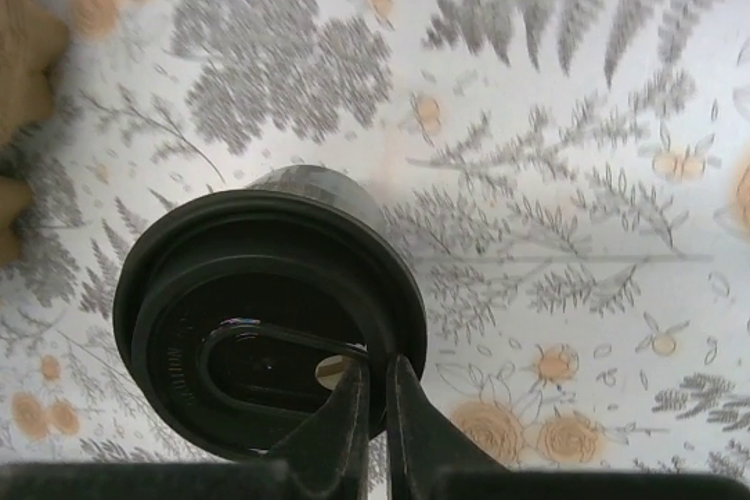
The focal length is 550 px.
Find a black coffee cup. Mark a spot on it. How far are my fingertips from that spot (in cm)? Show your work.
Where the fingertips would meet: pixel (380, 372), depth ≈ 14.9 cm
Black coffee cup: pixel (266, 286), depth ≈ 13.9 cm
Forward = object depth − fingertip depth = 13.9 − 14.9 = -1.0 cm
Right of the fingertips ≈ -2.9 cm
Down from the fingertips ≈ -2.3 cm
Straight-line distance = √(forward² + right² + down²) = √((-1.0)² + (-2.9)² + (-2.3)²) = 3.8 cm
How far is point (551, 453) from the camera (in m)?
0.269
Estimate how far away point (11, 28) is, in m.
0.271
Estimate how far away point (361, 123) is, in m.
0.266
